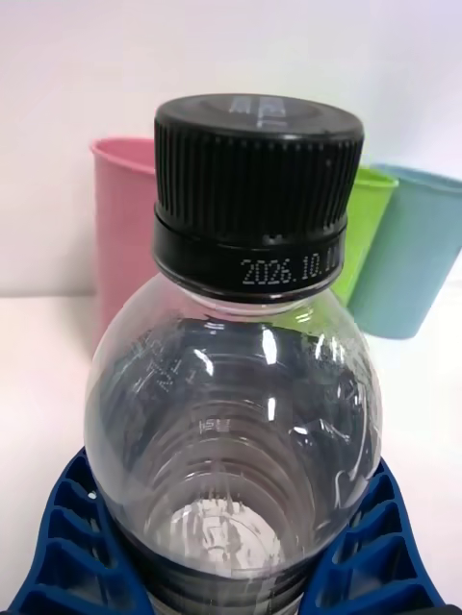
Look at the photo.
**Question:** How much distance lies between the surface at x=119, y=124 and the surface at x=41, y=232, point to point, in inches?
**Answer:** 6.3

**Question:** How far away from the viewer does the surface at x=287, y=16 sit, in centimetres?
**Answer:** 43.2

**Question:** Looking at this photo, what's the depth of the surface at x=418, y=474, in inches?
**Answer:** 13.7

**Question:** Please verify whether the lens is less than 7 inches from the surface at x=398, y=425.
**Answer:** no

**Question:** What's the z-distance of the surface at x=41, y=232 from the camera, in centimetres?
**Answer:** 46.4

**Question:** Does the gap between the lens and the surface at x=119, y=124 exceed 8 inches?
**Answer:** yes

